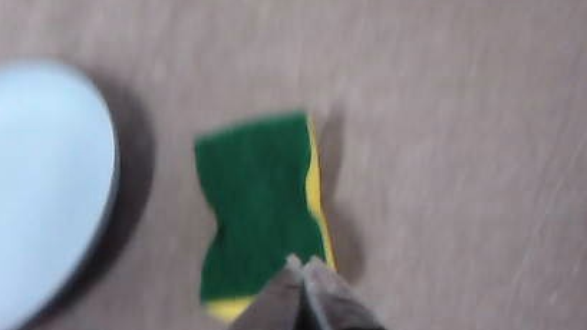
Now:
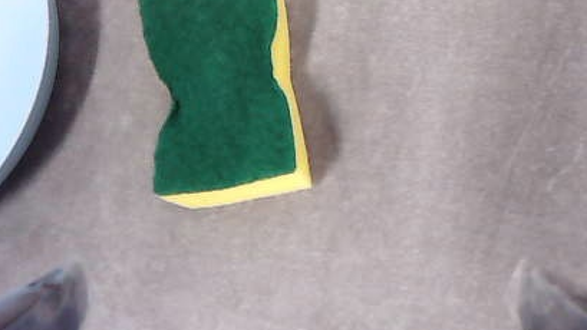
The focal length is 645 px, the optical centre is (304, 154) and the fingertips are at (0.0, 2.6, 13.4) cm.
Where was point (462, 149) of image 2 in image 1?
[473, 269]
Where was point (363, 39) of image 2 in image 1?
[384, 176]
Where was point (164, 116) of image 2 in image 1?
[210, 240]
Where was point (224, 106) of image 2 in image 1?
[265, 231]
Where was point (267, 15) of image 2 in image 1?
[302, 157]
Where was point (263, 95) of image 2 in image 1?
[298, 222]
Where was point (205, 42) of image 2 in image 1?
[249, 178]
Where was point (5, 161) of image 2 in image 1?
[62, 276]
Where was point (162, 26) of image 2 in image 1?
[213, 165]
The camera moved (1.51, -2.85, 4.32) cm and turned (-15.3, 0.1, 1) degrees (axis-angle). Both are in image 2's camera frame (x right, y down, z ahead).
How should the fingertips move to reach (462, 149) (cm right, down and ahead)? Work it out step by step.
Same point in image 1: (473, 269)
Lens distortion: small
Corrected for the turn = (473, 269) rotated by (15.3, -0.1, -1) degrees = (470, 92)
Shift in y = 92 − 149 = -57 px
Pixels from centre = 92 − 154 = -62 px
Depth = (focal length × move down − pixels from centre × move ahead) / shift = (645 × (-2.85) − (-62) × 4.32) / (-57) = (-1838.25 − (-267.84)) / (-57) = -1570.41 / (-57) = 27.6 cm
Right of the camera = (x − centre x) × depth / focal length = (462 − 304) × 27.6 / 645 = 6.8 cm
Down from the camera = (y − centre y) × depth / focal length = (149 − 154) × 27.6 / 645 = -0.2 cm
From the fingertips = (right, down, depth) − fingertips = (6.8, -0.2, 27.6) − (0.0, 2.6, 13.4) = (6.8, -2.8, 14.2) cm
Between the fingers? no
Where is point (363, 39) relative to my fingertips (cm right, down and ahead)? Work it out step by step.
Same point in image 1: (384, 176)
Lens distortion: small
Corrected for the turn = (384, 176) rotated by (15.3, -0.1, -1) degrees = (384, 0)
Shift in y = 0 − 39 = -39 px
Pixels from centre = 0 − 154 = -154 px
Depth = (focal length × move down − pixels from centre × move ahead) / shift = (645 × (-2.85) − (-154) × 4.32) / (-39) = (-1838.25 − (-665.28)) / (-39) = -1172.97 / (-39) = 30.1 cm
Right of the camera = (x − centre x) × depth / focal length = (363 − 304) × 30.1 / 645 = 2.8 cm
Down from the camera = (y − centre y) × depth / focal length = (39 − 154) × 30.1 / 645 = -5.4 cm
From the fingertips = (right, down, depth) − fingertips = (2.8, -5.4, 30.1) − (0.0, 2.6, 13.4) = (2.8, -8.0, 16.7) cm
Between the fingers? no
